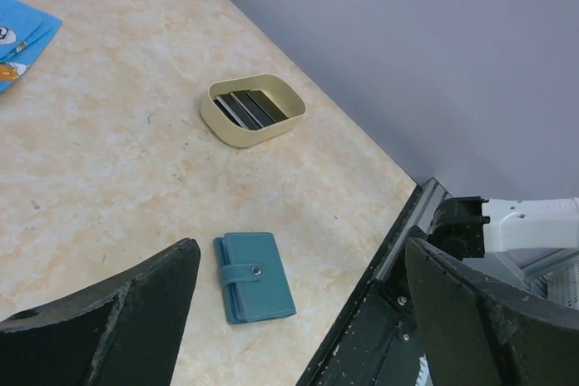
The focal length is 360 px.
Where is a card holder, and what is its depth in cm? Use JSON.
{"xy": [259, 301], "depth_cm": 38.9}
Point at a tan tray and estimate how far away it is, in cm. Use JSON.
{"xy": [239, 137], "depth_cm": 52.2}
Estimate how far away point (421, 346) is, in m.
0.502
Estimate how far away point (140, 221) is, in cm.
39.0
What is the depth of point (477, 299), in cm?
8.7
